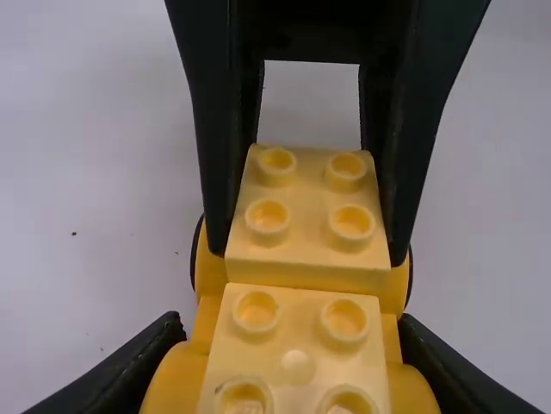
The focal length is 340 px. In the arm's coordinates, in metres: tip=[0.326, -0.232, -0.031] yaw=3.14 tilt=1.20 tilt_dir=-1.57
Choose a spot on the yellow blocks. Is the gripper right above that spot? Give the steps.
Yellow blocks: pixel (310, 242)
Spot straight below the gripper: (284, 332)
Offset right in the picture: about 0.006 m
Offset up in the picture: about 0.004 m
Picture right, in the arm's axes = (cos(yaw), sin(yaw)) = (cos(3.14), sin(3.14)) = (-1.000, 0.002)
Picture up, in the arm's axes = (-sin(yaw), cos(yaw)) = (-0.002, -1.000)
Move = offset right * picture right + offset up * picture up = 0.006 * (-1.000, 0.002) + 0.004 * (-0.002, -1.000) = (-0.006, -0.004) m
Goal = tip + move = (0.326, -0.232) + (-0.006, -0.004) = (0.320, -0.236) m
Length of the move = sqrt((-0.006)^2 + (-0.004)^2) = 0.007 m
Lined up (within 0.02 m)? 0.007 < 0.02, so yes
